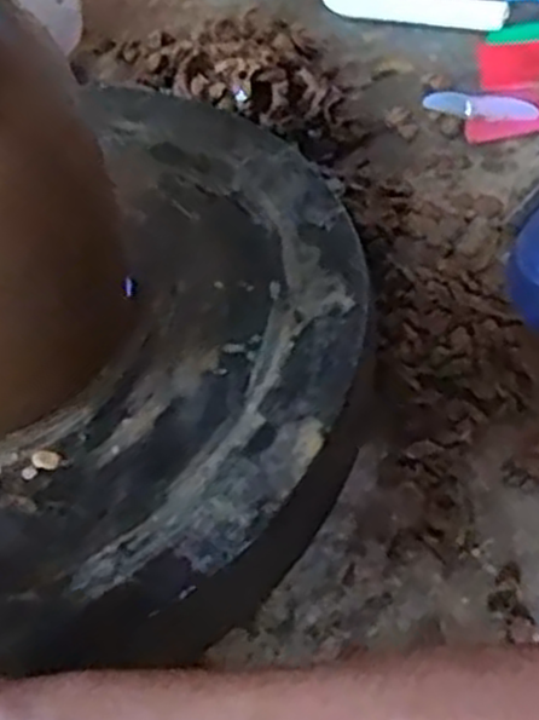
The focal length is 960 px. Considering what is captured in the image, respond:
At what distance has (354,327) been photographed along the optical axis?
41.0 centimetres

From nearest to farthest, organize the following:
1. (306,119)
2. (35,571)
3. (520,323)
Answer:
(35,571)
(520,323)
(306,119)

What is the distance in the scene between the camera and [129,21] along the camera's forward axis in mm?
762

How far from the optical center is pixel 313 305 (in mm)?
418

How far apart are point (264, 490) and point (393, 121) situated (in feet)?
1.183

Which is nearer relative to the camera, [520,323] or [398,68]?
[520,323]

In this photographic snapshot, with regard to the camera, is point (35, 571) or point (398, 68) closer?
point (35, 571)

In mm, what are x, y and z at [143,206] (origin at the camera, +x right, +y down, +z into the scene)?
(-62, -77, 477)

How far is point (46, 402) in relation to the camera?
0.396 meters

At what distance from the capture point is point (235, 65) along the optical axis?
0.629 metres

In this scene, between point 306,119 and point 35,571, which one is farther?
point 306,119

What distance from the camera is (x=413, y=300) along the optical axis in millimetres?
523

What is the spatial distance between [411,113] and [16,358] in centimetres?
37.5

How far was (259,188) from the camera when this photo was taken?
1.549ft

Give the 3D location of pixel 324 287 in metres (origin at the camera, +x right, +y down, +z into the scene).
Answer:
(0.025, -0.033, 0.424)

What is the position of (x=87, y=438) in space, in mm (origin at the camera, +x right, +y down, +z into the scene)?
(-71, 30, 390)

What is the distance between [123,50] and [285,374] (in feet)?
1.421

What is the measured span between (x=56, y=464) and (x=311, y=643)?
13.5 centimetres

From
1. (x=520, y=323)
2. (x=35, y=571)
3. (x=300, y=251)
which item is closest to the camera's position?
(x=35, y=571)

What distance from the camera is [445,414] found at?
0.481 meters

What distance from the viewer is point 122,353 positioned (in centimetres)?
41.2

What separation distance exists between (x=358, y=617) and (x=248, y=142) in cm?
23.9

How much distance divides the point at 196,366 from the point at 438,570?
142mm
